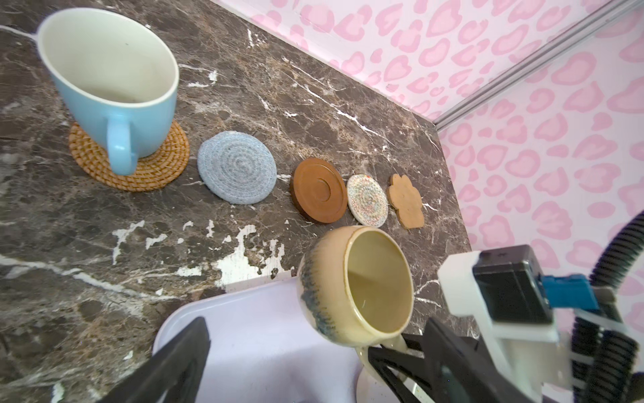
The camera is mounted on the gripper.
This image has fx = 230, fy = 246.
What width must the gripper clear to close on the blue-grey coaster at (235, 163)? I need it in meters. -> 0.106 meters
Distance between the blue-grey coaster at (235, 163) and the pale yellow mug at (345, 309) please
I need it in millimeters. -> 234 millimeters
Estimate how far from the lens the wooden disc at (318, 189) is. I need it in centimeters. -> 38.0 centimeters
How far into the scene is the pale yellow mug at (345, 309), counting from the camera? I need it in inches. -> 6.6 inches
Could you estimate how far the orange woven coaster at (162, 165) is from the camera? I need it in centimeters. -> 26.4 centimeters
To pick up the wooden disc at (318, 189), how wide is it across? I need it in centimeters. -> 10.6 centimeters
